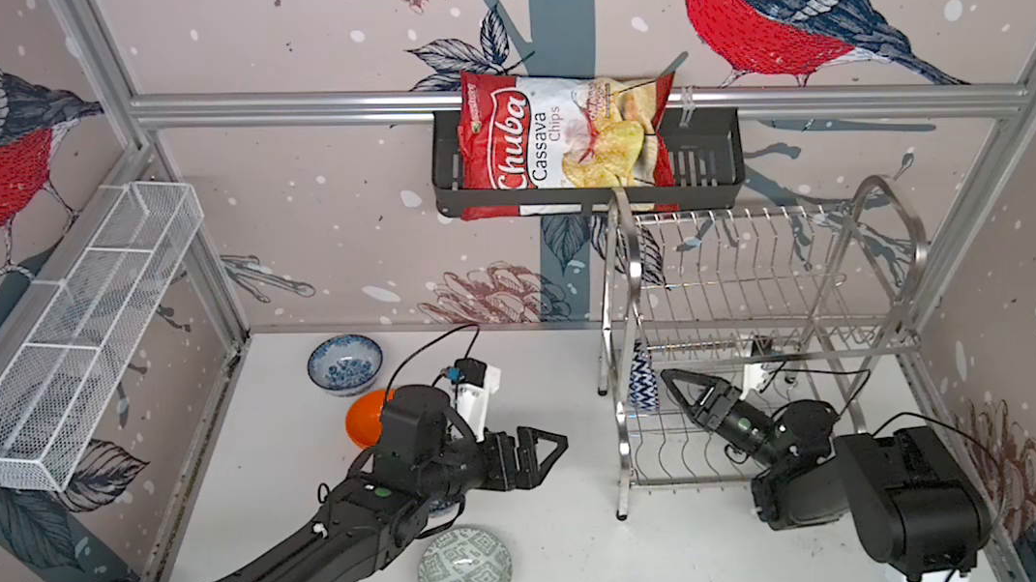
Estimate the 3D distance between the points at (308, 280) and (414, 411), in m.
0.66
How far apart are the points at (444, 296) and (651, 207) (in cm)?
45.9
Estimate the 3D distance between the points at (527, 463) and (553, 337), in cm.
57.1
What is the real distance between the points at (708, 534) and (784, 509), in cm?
16.4
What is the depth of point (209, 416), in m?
1.19
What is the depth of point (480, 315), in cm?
128.5
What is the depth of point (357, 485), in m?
0.67
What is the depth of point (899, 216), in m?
0.80
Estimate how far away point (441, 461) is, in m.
0.73
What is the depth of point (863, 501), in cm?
64.4
